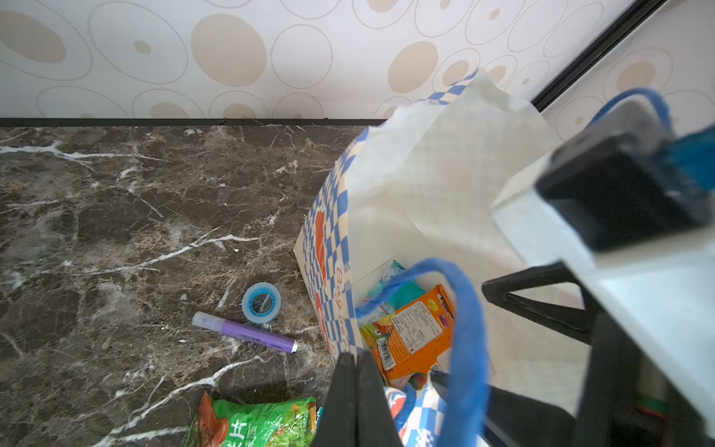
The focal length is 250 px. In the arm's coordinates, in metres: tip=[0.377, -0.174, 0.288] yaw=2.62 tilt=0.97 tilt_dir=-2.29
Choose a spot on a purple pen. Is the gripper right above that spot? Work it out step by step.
Purple pen: at (205, 320)
Going straight down, the gripper lands at: (298, 362)
Gap right in the picture ≈ -0.120 m
Gap up in the picture ≈ 0.044 m
Picture right, in the arm's axes = (cos(yaw), sin(yaw)) = (cos(2.62), sin(2.62)) = (-0.867, 0.498)
Picture up, in the arm's axes = (-sin(yaw), cos(yaw)) = (-0.498, -0.867)
Move = gap right × picture right + gap up × picture up = -0.120 × (-0.867, 0.498) + 0.044 × (-0.498, -0.867) = (0.082, -0.098) m
Target = tip + move = (0.377, -0.174) + (0.082, -0.098) = (0.459, -0.272) m
Length of the move = √(0.082² + (-0.098)²) = 0.128 m
Lined up (within 0.02 m)? 0.128 ≥ 0.02, so no
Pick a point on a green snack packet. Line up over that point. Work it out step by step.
Green snack packet: at (227, 424)
Going straight down, the gripper lands at: (298, 362)
Gap right in the picture ≈ -0.070 m
Gap up in the picture ≈ -0.054 m
Picture right, in the arm's axes = (cos(yaw), sin(yaw)) = (cos(2.62), sin(2.62)) = (-0.867, 0.498)
Picture up, in the arm's axes = (-sin(yaw), cos(yaw)) = (-0.498, -0.867)
Move = gap right × picture right + gap up × picture up = -0.070 × (-0.867, 0.498) + (-0.054) × (-0.498, -0.867) = (0.088, 0.012) m
Target = tip + move = (0.377, -0.174) + (0.088, 0.012) = (0.465, -0.162) m
Length of the move = √(0.088² + 0.012²) = 0.089 m
Already lined up (within 0.02 m)? 0.089 ≥ 0.02, so no
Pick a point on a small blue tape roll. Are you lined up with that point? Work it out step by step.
Small blue tape roll: at (259, 289)
Going straight down, the gripper lands at: (298, 362)
Gap right in the picture ≈ -0.061 m
Gap up in the picture ≈ 0.082 m
Picture right, in the arm's axes = (cos(yaw), sin(yaw)) = (cos(2.62), sin(2.62)) = (-0.867, 0.498)
Picture up, in the arm's axes = (-sin(yaw), cos(yaw)) = (-0.498, -0.867)
Move = gap right × picture right + gap up × picture up = -0.061 × (-0.867, 0.498) + 0.082 × (-0.498, -0.867) = (0.012, -0.101) m
Target = tip + move = (0.377, -0.174) + (0.012, -0.101) = (0.389, -0.275) m
Length of the move = √(0.012² + (-0.101)²) = 0.102 m
Lined up (within 0.02 m)? 0.102 ≥ 0.02, so no
